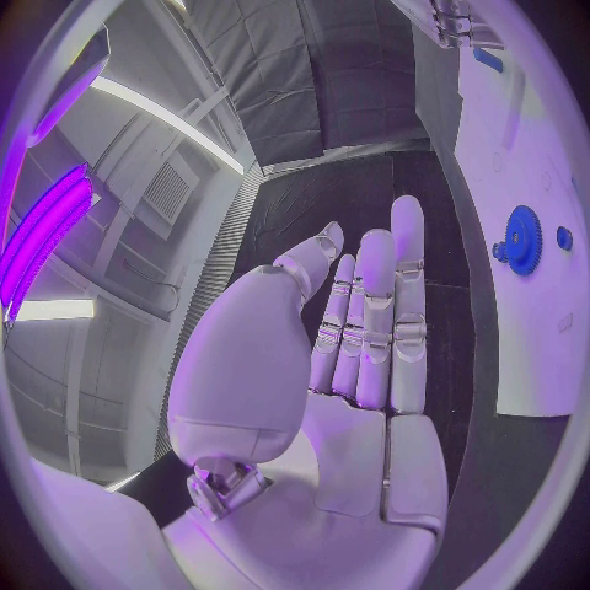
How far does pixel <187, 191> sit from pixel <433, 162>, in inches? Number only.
90
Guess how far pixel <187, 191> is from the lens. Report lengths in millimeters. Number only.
1541
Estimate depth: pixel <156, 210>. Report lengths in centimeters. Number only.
127
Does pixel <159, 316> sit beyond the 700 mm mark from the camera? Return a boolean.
true
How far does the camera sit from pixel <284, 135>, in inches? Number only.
40
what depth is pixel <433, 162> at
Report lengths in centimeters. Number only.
72
